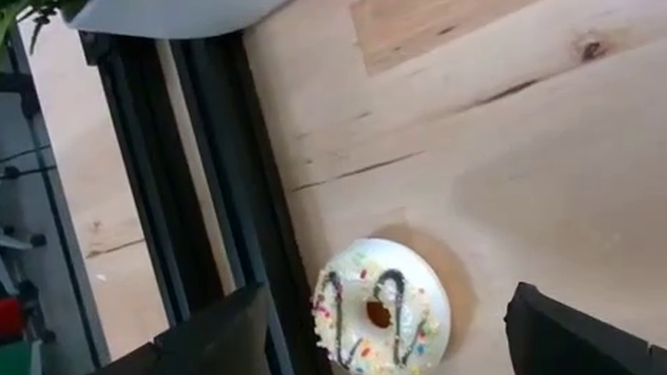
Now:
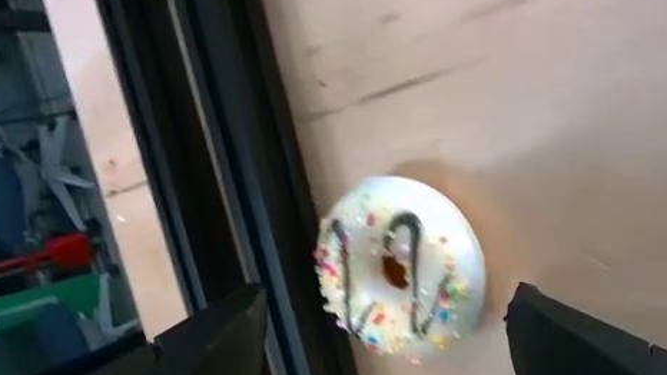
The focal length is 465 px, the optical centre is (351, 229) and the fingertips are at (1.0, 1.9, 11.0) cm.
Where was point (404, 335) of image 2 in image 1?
[387, 366]
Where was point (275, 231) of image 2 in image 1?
[271, 281]
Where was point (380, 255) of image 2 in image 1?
[367, 302]
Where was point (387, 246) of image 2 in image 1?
[375, 295]
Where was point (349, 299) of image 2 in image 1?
[340, 337]
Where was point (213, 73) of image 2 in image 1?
[218, 150]
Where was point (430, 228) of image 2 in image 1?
[411, 282]
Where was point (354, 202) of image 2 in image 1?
[348, 259]
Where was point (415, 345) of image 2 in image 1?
[396, 374]
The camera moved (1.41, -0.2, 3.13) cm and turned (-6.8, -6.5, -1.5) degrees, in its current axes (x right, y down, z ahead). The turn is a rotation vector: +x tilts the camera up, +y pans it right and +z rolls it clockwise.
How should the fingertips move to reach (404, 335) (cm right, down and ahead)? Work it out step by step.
Same point in image 1: (387, 366)
Lens distortion: small
Without the rotation = (387, 366) rotated by (6.8, 6.5, 1.5) degrees = (436, 311)
Disparity in x = 436 - 404 = 32 px
Pixels from centre = 436 - 351 = 85 px
Depth = (focal length * move right - pixels from centre * move ahead) / disparity = (465 * 1.41 - 85 * 3.13) / 32 = (655.65 - 266.05) / 32 = 389.6 / 32 = 12.2 cm
Right of the camera = (x - centre x) * depth / focal length = (404 - 351) * 12.2 / 465 = 1.4 cm
Down from the camera = (y - centre y) * depth / focal length = (335 - 229) * 12.2 / 465 = 2.8 cm
From the fingertips = (right, down, depth) - fingertips = (1.4, 2.8, 12.2) - (1.0, 1.9, 11.0) = (0.4, 0.9, 1.2) cm
Between the fingers? maybe
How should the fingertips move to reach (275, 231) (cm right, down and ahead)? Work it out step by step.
Same point in image 1: (271, 281)
Lens distortion: small
Without the rotation = (271, 281) rotated by (6.8, 6.5, 1.5) degrees = (324, 224)
Disparity in x = 324 - 275 = 49 px
Pixels from centre = 324 - 351 = -27 px
Depth = (focal length * move right - pixels from centre * move ahead) / disparity = (465 * 1.41 - (-27) * 3.13) / 49 = (655.65 - (-84.51)) / 49 = 740.16 / 49 = 15.1 cm
Right of the camera = (x - centre x) * depth / focal length = (275 - 351) * 15.1 / 465 = -2.5 cm
Down from the camera = (y - centre y) * depth / focal length = (231 - 229) * 15.1 / 465 = 0.1 cm
From the fingertips = (right, down, depth) - fingertips = (-2.5, 0.1, 15.1) - (1.0, 1.9, 11.0) = (-3.5, -1.8, 4.1) cm
Between the fingers? no
